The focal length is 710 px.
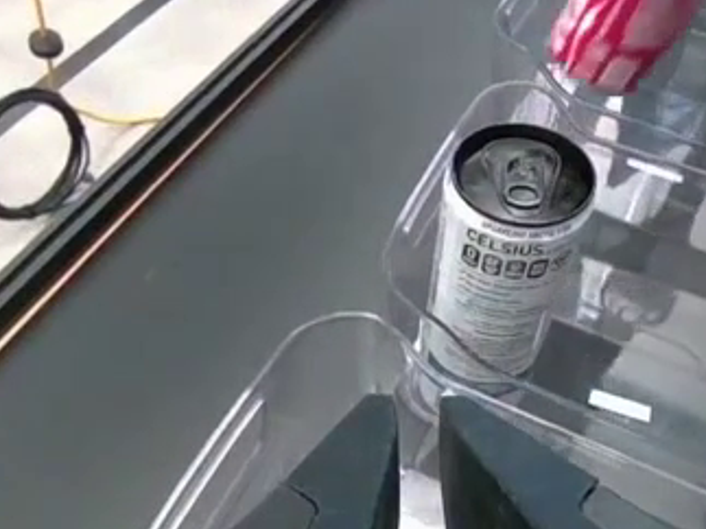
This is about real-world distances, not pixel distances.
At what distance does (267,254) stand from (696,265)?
0.898 feet

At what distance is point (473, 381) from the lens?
1.063ft

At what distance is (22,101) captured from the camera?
4.947ft

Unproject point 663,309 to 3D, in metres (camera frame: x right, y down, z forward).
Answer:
(0.189, 0.027, 0.425)

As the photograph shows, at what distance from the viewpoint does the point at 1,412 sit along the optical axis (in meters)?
0.389

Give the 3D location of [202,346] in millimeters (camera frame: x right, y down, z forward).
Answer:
(-88, 48, 414)

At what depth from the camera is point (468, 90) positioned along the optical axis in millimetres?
558

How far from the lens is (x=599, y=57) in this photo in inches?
15.80

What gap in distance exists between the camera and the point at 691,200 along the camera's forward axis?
481 millimetres

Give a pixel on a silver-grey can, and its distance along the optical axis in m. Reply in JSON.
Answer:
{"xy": [516, 256], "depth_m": 0.262}

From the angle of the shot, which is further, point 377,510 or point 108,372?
point 108,372

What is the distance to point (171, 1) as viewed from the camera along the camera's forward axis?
88.33 inches

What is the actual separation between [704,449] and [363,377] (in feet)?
0.644

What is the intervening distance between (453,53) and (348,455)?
0.550 metres

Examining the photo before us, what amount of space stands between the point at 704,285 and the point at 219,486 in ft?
1.074

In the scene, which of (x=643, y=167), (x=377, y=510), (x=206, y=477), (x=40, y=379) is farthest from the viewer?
(x=643, y=167)

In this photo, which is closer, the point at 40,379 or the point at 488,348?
the point at 488,348

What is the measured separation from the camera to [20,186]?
5.433ft
